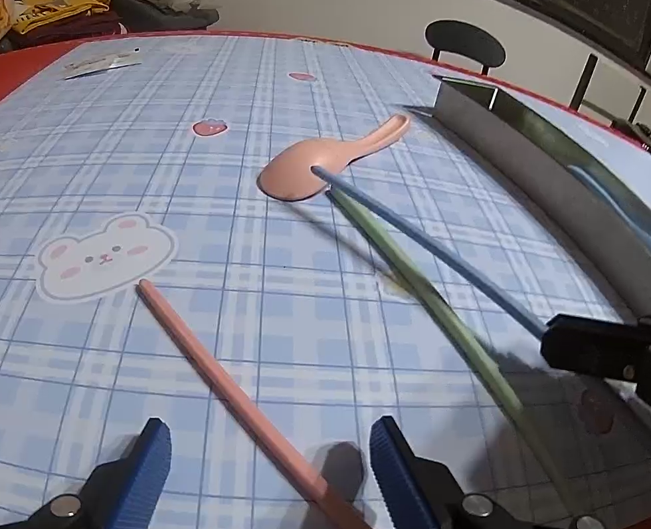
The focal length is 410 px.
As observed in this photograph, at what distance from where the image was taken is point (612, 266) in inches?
9.17

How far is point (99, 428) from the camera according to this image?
0.113m

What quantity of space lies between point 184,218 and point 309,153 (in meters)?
0.079

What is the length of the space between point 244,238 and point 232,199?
0.108 feet

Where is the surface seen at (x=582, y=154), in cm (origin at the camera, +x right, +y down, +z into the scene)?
(23.7, -10.8, 31.4)

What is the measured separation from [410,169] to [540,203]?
0.108 meters

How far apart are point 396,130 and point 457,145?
66mm

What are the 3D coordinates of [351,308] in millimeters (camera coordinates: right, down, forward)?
(11, 18, 173)

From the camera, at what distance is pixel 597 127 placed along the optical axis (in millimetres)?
607

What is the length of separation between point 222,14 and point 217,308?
1259 millimetres

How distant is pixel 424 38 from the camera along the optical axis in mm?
1204

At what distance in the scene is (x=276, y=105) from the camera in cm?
32.0

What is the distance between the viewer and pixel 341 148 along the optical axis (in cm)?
24.3

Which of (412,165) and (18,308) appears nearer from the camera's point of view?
(18,308)

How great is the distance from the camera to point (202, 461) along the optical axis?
4.48 inches

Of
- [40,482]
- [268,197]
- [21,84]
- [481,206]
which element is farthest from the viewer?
[21,84]

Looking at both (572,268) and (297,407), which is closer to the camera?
(297,407)

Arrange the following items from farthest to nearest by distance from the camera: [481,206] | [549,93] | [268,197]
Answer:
[549,93] → [481,206] → [268,197]

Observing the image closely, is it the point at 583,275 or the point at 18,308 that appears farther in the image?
the point at 583,275

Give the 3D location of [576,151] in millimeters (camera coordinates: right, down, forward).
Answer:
(234, -112, 319)

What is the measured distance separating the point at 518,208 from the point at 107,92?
35.6 cm

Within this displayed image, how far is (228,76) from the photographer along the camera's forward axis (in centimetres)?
36.8

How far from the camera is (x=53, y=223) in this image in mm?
180
